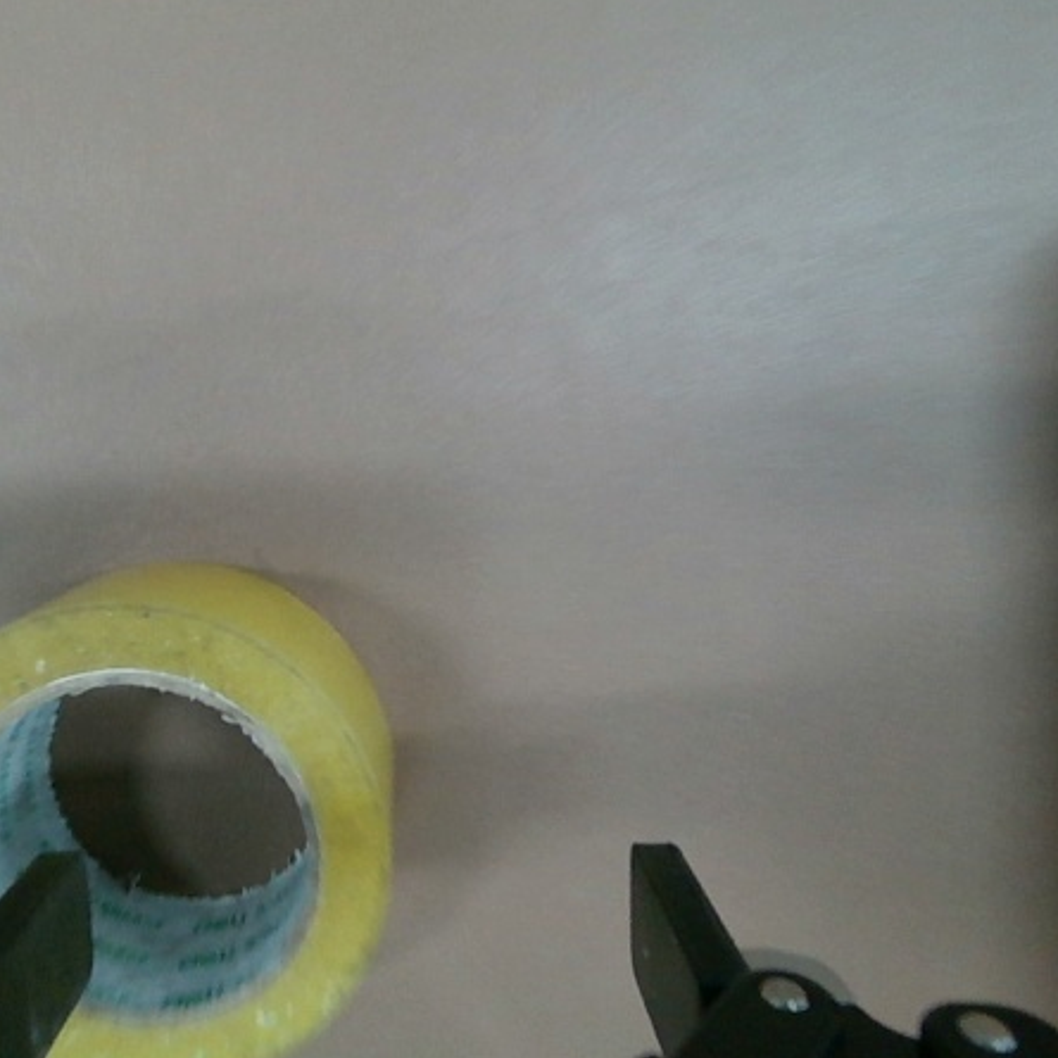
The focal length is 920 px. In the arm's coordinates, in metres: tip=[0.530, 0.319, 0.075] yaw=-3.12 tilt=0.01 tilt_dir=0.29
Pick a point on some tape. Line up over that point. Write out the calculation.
Tape: at (208, 987)
Spot straight below the gripper: (367, 819)
Error right in the image ≈ -0.037 m
Error up in the image ≈ -0.042 m
Image right, in the arm's axes = (cos(yaw), sin(yaw)) = (cos(-3.12), sin(-3.12)) = (-1.000, -0.022)
Image up, in the arm's axes = (-sin(yaw), cos(yaw)) = (0.022, -1.000)
Move = error right · image right + error up · image up = -0.037 · (-1.000, -0.022) + (-0.042) · (0.022, -1.000) = (0.036, 0.043) m
Goal = tip + move = (0.530, 0.319) + (0.036, 0.043) = (0.566, 0.362) m
Distance to move = √(0.036² + 0.043²) = 0.056 m
Lined up already (within 0.02 m)? 0.056 ≥ 0.02, so no
